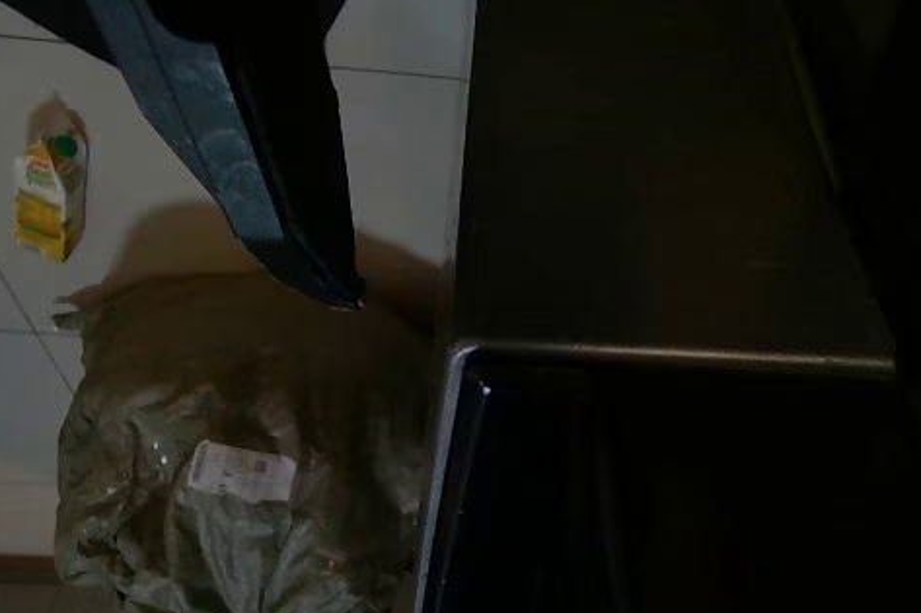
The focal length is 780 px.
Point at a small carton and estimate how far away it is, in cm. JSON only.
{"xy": [45, 199], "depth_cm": 96.5}
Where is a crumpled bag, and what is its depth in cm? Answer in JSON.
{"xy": [232, 491], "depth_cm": 95.1}
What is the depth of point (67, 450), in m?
0.991
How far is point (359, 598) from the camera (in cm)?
101.7
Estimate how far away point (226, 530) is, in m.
0.970
